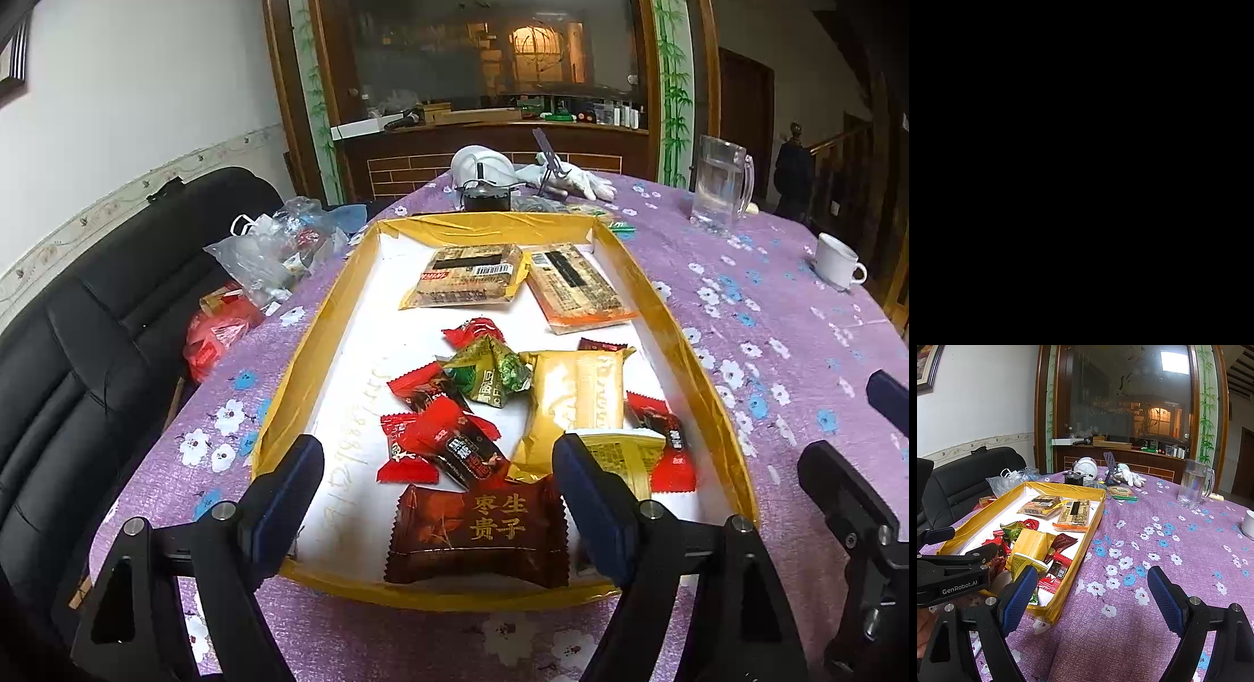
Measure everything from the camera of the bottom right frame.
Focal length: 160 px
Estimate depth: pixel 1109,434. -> 139.5cm
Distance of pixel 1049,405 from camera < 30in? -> Nope
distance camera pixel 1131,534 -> 30.3cm
